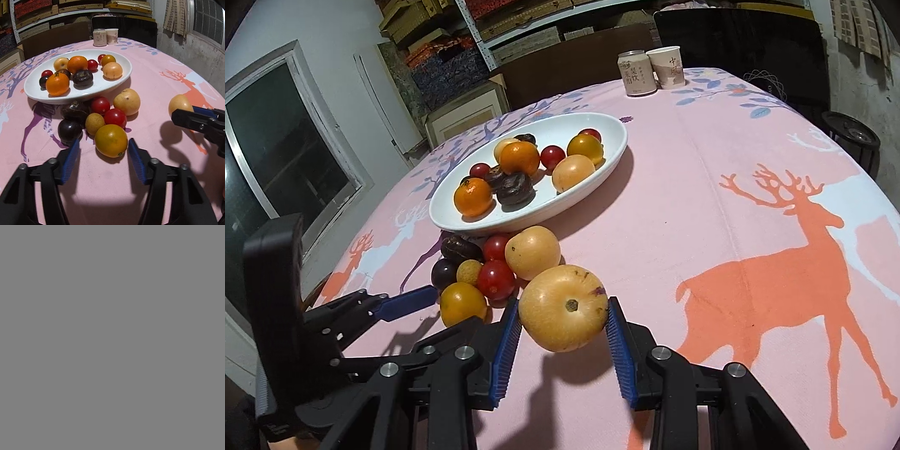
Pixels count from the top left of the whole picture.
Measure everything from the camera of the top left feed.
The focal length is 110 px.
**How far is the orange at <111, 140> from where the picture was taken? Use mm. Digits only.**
107

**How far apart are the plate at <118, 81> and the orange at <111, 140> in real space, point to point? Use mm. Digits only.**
97

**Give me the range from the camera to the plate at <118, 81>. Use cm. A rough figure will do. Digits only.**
16

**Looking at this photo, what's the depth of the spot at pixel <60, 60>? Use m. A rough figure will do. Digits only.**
0.22

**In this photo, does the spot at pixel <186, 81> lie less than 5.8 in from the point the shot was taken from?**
No.

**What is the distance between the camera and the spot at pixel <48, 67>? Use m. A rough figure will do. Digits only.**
0.25

